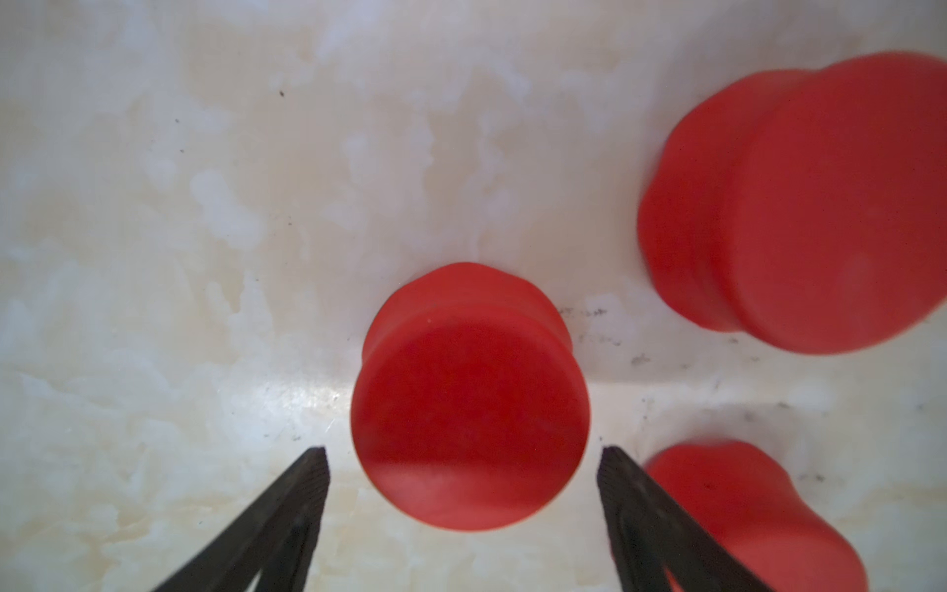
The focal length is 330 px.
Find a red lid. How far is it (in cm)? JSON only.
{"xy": [471, 397], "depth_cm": 8.5}
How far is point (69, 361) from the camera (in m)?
0.114
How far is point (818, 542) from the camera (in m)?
0.094
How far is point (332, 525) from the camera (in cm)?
13.1
